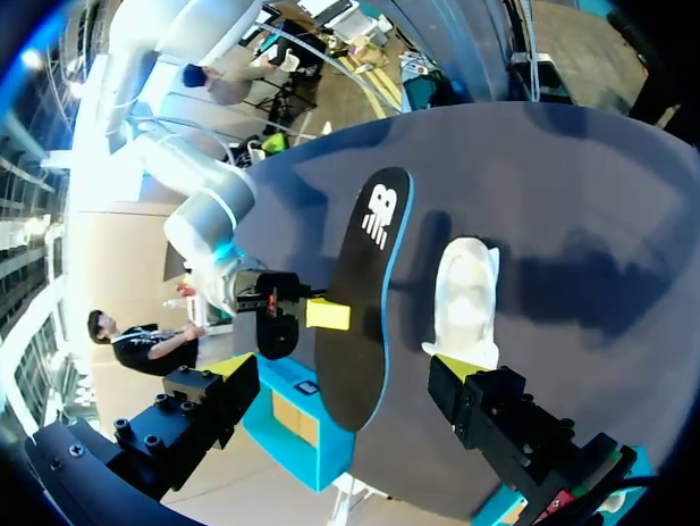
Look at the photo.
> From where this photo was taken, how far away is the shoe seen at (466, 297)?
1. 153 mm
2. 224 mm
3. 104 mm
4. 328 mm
4
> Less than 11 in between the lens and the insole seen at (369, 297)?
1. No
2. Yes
2
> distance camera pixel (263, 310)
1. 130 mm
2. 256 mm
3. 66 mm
2
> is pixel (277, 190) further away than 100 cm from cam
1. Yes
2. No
2
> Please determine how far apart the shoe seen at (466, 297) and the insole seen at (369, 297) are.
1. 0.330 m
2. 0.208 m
2
